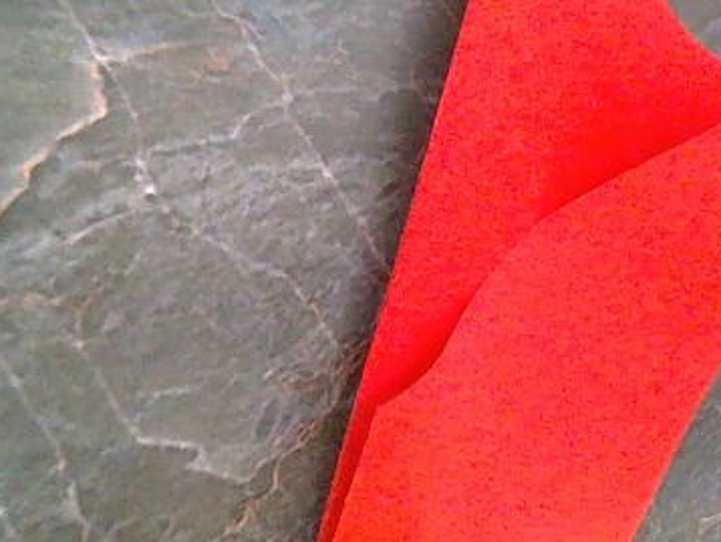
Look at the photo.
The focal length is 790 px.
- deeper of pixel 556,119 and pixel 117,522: Pixel 556,119.
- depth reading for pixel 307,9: 8.4 cm.
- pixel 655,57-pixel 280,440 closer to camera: Pixel 280,440.
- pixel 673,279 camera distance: 10.6 cm.
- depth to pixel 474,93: 9.2 cm.
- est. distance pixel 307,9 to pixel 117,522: 5.4 cm.
